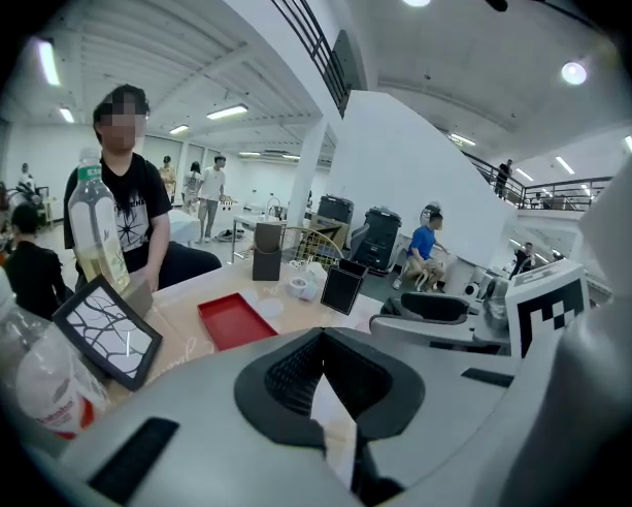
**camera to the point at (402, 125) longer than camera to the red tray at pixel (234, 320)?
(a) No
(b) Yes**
b

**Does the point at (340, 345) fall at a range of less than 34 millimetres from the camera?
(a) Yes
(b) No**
b

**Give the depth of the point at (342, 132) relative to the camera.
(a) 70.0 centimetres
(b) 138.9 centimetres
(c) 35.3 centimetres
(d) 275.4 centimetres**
d

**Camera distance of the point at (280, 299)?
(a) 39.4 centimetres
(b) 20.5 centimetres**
a

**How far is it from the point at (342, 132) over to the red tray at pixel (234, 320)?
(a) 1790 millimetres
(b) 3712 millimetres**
b

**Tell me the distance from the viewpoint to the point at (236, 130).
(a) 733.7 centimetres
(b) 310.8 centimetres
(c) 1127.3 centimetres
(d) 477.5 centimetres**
b

